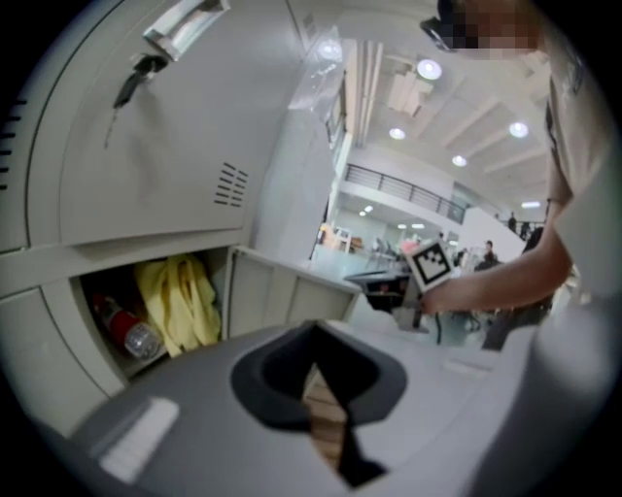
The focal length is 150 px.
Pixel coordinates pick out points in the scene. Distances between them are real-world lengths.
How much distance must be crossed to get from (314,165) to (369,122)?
20.467ft

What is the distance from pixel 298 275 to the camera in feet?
0.90

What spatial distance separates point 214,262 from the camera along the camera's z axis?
322 mm

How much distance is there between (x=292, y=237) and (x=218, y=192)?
24.6 cm

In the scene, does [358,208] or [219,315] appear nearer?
[219,315]

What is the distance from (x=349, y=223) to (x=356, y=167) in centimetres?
242.4

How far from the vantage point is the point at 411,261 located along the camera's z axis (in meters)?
0.19

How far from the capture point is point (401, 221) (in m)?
5.65

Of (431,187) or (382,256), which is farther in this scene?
(431,187)

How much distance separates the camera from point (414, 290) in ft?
0.62

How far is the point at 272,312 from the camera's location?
301mm

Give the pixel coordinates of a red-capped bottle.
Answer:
[129, 337]

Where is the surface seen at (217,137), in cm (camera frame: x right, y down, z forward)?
(-12.1, -14.3, 13.8)

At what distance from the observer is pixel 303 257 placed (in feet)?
2.23

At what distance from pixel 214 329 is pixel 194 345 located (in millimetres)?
69

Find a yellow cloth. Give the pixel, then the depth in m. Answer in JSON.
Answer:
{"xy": [179, 298], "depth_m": 0.235}

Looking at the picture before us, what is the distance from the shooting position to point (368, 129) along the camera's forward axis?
14.965ft

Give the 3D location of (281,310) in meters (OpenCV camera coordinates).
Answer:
(-0.068, 0.130, 0.298)

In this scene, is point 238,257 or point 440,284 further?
point 238,257
